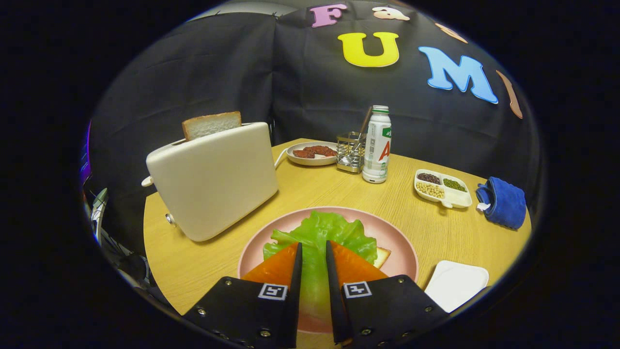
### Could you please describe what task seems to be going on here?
The gripper seems to be placing lettuce on a slice of bread to make a sandwich.

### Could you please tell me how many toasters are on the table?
One toaster

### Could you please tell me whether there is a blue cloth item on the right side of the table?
Yes, there is a blue cloth item on the right side of the table.

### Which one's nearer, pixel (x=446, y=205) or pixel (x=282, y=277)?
pixel (x=282, y=277)

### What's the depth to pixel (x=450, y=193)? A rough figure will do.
26 centimeters

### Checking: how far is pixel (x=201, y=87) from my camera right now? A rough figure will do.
50 centimeters

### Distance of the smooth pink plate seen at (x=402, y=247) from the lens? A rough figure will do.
17 centimeters

